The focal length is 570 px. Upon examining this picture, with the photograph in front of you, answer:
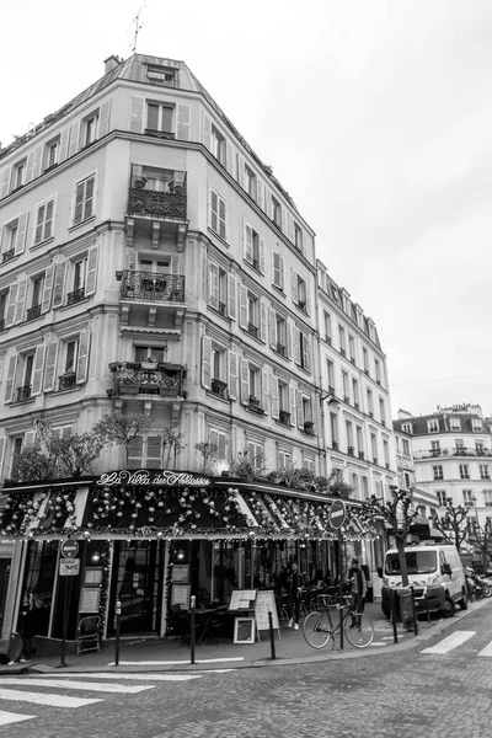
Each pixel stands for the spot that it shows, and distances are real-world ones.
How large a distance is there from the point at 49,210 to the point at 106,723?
1830 cm

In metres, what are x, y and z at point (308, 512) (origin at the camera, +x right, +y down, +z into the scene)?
(1.99, 4.58, 18.25)

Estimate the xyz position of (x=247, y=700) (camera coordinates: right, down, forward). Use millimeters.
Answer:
(24, 4296, 7398)

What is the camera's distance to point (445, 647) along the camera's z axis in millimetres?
11617

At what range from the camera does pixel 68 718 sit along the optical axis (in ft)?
22.0

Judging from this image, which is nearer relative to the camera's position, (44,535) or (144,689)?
(144,689)

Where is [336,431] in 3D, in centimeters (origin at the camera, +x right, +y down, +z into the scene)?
(425, 292, 2686)

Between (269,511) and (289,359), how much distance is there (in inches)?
336

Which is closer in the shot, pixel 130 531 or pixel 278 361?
pixel 130 531

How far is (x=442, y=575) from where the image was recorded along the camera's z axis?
17125mm

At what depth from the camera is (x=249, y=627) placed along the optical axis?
13.2 meters

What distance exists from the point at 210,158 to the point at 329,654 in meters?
16.3

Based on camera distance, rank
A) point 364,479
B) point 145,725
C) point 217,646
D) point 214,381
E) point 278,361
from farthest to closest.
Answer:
point 364,479
point 278,361
point 214,381
point 217,646
point 145,725

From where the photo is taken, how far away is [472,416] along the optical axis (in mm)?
62031

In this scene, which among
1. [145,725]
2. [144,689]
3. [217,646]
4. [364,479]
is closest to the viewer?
[145,725]

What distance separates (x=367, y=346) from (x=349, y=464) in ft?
30.9

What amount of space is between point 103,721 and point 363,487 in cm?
2349

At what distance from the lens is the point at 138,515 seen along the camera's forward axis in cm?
1444

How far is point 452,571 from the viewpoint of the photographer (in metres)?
18.0

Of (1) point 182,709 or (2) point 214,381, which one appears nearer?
(1) point 182,709

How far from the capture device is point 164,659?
1167cm

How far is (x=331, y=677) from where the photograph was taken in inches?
348

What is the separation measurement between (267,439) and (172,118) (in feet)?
39.3
